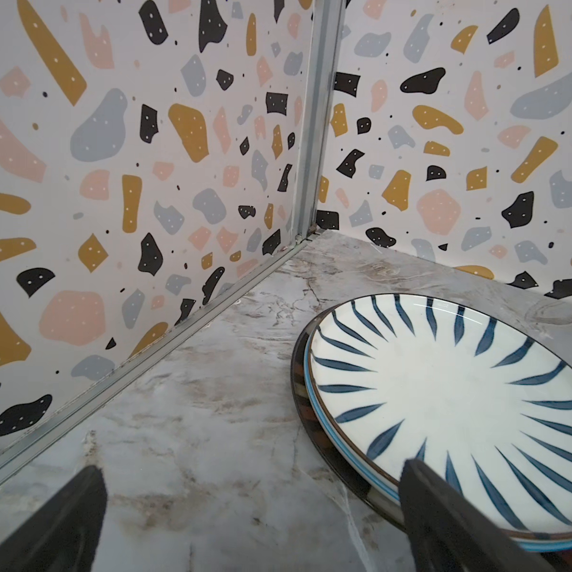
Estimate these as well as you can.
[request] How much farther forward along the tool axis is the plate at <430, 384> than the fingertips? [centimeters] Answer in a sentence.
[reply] The fingertips would come level with the plate at <430, 384> after a forward move of 13.1 cm.
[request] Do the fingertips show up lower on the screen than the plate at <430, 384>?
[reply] Yes.
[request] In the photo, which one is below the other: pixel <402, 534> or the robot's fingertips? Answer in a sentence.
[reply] In the photo, pixel <402, 534> is below the robot's fingertips.
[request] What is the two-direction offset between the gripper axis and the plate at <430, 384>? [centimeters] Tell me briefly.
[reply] You'd move 14.0 cm right and 7.6 cm down.
